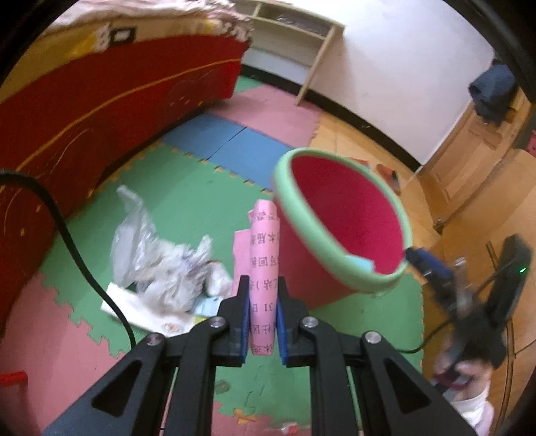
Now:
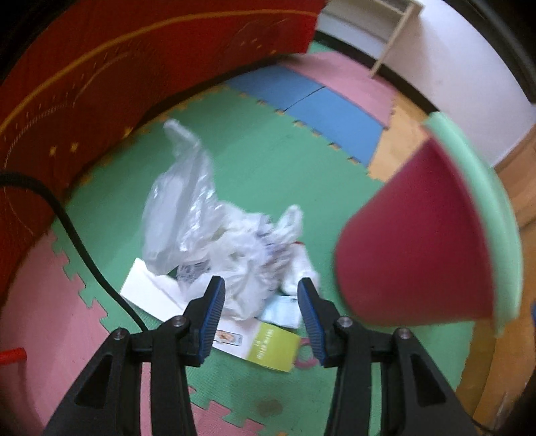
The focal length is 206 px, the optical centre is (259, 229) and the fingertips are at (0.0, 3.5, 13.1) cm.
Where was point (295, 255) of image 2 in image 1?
[213, 269]
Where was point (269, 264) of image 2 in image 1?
[192, 275]
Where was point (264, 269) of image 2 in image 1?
[189, 278]
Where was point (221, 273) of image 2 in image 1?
[162, 283]
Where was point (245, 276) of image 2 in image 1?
[177, 283]
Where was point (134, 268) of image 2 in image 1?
[109, 289]
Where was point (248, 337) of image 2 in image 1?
[188, 326]
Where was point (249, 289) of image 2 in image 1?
[181, 291]
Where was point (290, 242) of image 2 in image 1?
[206, 261]
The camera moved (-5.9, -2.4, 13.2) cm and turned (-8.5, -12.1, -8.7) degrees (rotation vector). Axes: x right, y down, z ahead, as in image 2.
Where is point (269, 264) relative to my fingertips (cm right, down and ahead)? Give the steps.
In image 1: (192, 275)
Lens distortion: too large to triangulate
Depth by eye ≈ 21.7 cm
Right of the camera = (x - centre x) × depth / focal length = (269 - 259) × 21.7 / 206 = 1.1 cm
Down from the camera = (y - centre y) × depth / focal length = (264 - 229) × 21.7 / 206 = 3.7 cm
From the fingertips = (right, down, depth) - fingertips = (1.1, 3.7, 21.7) - (0.0, 3.5, 13.1) = (1.1, 0.2, 8.6) cm
Between the fingers? no
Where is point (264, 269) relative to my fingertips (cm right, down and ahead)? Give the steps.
In image 1: (189, 278)
Lens distortion: too large to triangulate
Depth by eye ≈ 21.2 cm
Right of the camera = (x - centre x) × depth / focal length = (264 - 259) × 21.2 / 206 = 0.5 cm
Down from the camera = (y - centre y) × depth / focal length = (269 - 229) × 21.2 / 206 = 4.1 cm
From the fingertips = (right, down, depth) - fingertips = (0.5, 4.1, 21.2) - (0.0, 3.5, 13.1) = (0.5, 0.6, 8.1) cm
Between the fingers? no
